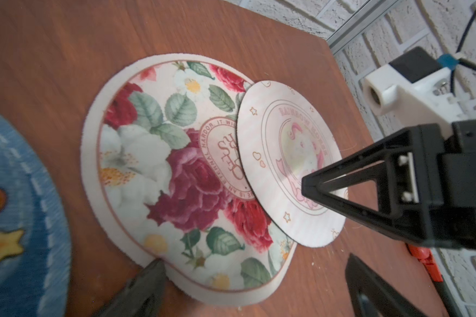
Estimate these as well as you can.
Horizontally, the floral coaster located at (x=176, y=207) is offset from the gripper to the left.
Measured along the approach axis, the fingertips are short of the floral coaster located at (x=176, y=207) by 0.025 metres.
Measured against the claw, the blue coaster located at (x=42, y=297) lies left.
